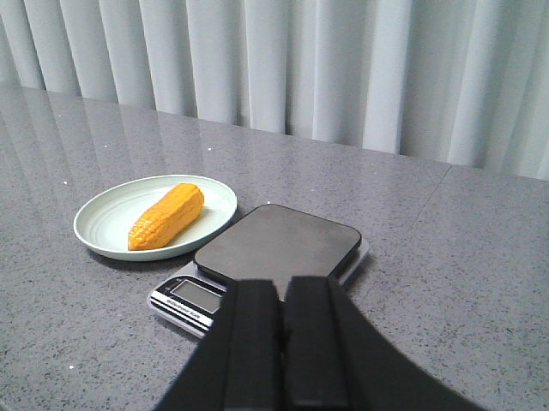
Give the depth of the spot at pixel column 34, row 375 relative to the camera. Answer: Roughly 34.5 centimeters.
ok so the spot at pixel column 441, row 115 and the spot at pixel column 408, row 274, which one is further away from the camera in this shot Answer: I'd go with the spot at pixel column 441, row 115.
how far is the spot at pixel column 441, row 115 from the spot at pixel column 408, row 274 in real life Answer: 38.2 centimeters
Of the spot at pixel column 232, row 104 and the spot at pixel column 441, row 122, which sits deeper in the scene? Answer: My answer is the spot at pixel column 232, row 104.
